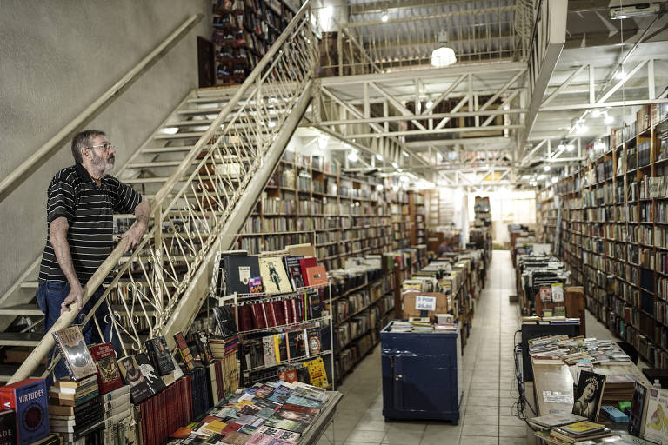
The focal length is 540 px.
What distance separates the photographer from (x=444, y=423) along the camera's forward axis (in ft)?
17.2

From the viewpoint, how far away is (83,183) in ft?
10.3

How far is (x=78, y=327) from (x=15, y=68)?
298 cm

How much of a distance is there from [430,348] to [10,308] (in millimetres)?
3601

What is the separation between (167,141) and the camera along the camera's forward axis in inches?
253

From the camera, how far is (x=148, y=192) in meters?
5.67

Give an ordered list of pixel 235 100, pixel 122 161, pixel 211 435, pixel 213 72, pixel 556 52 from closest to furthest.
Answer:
pixel 211 435
pixel 556 52
pixel 235 100
pixel 122 161
pixel 213 72

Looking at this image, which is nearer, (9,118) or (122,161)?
(9,118)

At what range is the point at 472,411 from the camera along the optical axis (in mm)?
5570

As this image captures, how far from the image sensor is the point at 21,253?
173 inches

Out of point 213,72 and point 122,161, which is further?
point 213,72

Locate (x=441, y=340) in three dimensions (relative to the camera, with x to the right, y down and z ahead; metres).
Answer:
(1.03, 1.13, 5.17)

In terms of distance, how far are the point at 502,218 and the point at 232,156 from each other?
2574cm

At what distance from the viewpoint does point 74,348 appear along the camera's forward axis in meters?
2.36

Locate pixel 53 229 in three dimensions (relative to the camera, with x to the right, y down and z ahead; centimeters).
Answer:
(-149, 4, 286)

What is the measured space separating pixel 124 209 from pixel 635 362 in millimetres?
4219

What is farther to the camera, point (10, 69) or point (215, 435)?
point (10, 69)

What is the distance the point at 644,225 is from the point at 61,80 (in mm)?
6989

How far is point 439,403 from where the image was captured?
520cm

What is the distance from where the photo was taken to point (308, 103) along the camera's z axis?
6832 millimetres

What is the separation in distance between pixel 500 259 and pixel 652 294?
18.2 metres

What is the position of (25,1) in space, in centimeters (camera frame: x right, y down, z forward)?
(-266, -191, 464)

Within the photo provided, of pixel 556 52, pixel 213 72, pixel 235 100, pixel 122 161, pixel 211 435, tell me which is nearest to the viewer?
pixel 211 435
